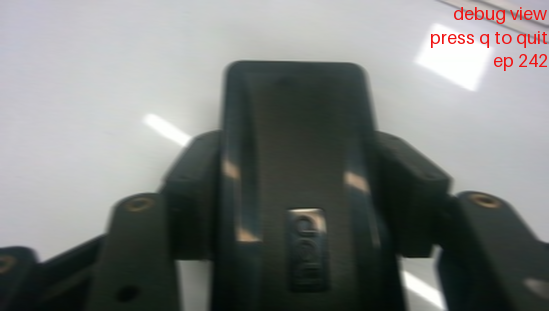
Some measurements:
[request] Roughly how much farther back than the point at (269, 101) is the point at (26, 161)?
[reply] Around 2.5 centimetres, I think.
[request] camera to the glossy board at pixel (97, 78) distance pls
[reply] That's 12.6 centimetres.
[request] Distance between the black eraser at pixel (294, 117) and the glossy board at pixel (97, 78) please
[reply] Just about 9.9 centimetres.
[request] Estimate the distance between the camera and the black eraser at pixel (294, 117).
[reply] The depth is 8.2 centimetres.
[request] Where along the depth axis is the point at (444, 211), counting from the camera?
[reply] Maybe 6.8 centimetres.
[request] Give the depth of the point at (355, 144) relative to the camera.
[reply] The camera is 8.0 centimetres from the point at (355, 144).
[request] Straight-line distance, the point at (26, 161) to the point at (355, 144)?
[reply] Close to 12.4 centimetres.
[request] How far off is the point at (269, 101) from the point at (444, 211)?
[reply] ~5.5 centimetres
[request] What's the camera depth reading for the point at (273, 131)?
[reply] The depth is 8.1 centimetres.
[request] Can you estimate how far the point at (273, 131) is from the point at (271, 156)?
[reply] Looks like 0.8 centimetres.
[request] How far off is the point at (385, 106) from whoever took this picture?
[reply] Roughly 12.8 centimetres.
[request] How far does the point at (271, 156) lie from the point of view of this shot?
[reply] I'd say 7.8 centimetres.
